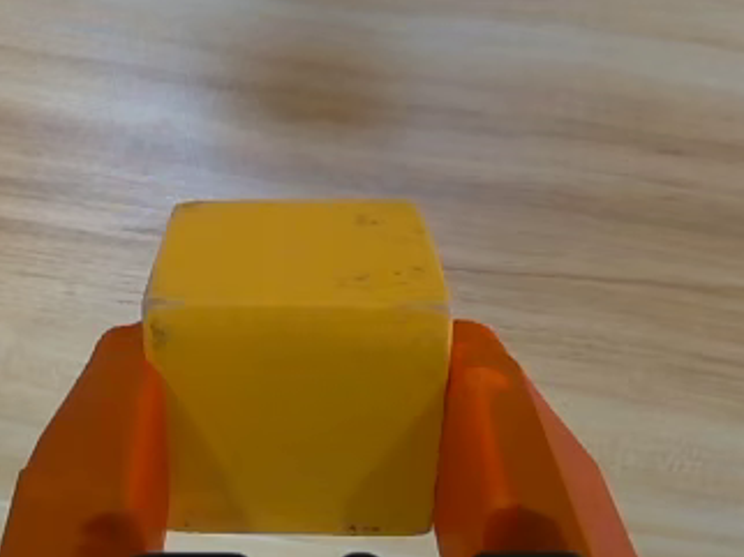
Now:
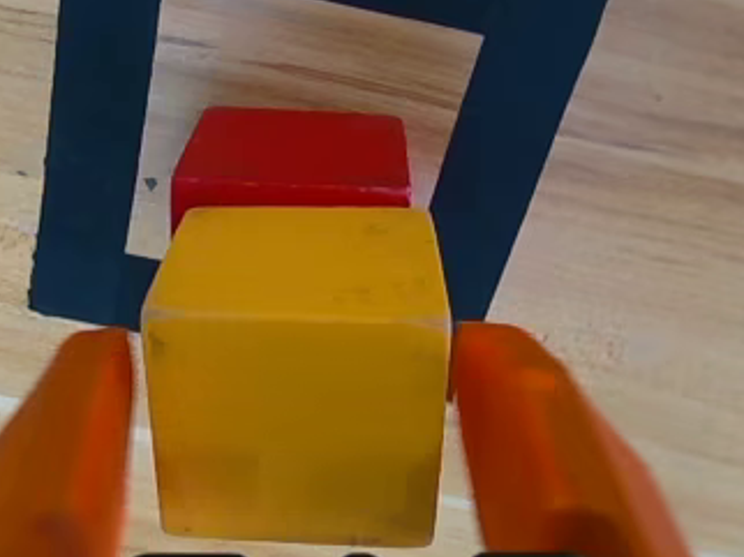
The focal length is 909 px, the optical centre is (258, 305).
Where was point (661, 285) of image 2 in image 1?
out of view
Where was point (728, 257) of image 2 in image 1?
[17, 273]
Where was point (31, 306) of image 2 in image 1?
out of view
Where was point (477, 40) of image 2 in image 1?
out of view
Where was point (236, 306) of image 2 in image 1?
moved
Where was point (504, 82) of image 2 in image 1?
out of view
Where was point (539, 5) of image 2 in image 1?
out of view
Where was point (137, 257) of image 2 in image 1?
out of view
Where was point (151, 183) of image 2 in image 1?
out of view
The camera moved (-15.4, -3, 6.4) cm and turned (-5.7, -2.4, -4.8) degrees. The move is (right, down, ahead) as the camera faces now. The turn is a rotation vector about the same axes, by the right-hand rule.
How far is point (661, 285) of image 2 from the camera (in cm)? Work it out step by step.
Same point in image 1: out of view, so can't triangulate
Estimated depth ≈ 19.5 cm
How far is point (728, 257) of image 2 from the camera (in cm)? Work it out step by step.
Same point in image 1: (17, 273)
Lens distortion: small
Corrected for the turn = (17, 273) rotated by (5.7, 2.4, 4.8) degrees = (63, 164)
Parallax in x = 63 − 728 = -665 px
Pixels from centre = 63 − 258 = -195 px
Depth = (focal length × move right − pixels from centre × move ahead) ÷ parallax = (909 × (-15.4) − (-195) × 6.4) ÷ (-665) = (-13998.6 − (-1248)) ÷ (-665) = -12750.6 ÷ (-665) = 19.2 cm
